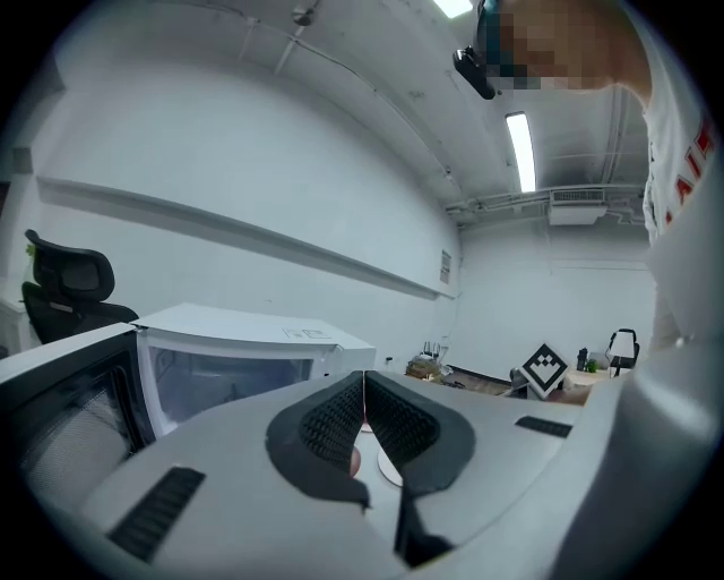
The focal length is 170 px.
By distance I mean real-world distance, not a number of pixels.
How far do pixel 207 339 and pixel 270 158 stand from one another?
1.44 m

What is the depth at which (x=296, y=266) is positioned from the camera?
1401 millimetres

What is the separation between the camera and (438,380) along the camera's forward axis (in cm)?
233.3

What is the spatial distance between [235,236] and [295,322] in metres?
1.07

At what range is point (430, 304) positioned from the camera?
112.22 inches

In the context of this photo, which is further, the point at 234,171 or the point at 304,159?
the point at 304,159

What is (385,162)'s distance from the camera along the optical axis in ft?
5.93

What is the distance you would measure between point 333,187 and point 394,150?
1274 mm

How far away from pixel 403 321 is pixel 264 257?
191.1cm

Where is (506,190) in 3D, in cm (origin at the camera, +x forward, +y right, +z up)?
(215.7, 246.5, 168.1)

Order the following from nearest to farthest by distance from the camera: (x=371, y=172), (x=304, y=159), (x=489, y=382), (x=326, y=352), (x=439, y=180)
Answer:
(x=326, y=352)
(x=304, y=159)
(x=371, y=172)
(x=439, y=180)
(x=489, y=382)

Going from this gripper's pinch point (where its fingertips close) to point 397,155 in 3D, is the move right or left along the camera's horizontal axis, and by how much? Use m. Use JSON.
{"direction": "right", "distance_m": 0.482}

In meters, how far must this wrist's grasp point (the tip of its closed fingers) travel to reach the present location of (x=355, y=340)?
0.29

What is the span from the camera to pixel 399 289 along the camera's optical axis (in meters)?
2.29

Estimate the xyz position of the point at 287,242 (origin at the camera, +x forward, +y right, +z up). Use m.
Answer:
(1.337, -0.615, 0.387)

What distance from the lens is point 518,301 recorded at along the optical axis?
94.92 inches

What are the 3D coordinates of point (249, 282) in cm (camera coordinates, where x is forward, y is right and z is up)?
(116.2, -84.9, 5.1)

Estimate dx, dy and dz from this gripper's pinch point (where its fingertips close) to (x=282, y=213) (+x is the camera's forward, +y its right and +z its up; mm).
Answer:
(1032, -596, 616)

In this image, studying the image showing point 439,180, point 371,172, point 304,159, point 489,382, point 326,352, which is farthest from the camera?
point 489,382

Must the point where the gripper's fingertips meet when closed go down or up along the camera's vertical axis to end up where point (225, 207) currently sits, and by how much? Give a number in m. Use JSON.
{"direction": "up", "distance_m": 0.590}

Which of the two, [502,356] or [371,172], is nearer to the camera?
[371,172]

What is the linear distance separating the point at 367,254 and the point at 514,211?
10.101 feet

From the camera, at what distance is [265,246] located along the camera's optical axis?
122.2 cm

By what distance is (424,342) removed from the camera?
2.82 m

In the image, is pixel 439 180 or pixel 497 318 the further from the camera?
pixel 497 318

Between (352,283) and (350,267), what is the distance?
168 mm

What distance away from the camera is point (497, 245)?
2794 mm
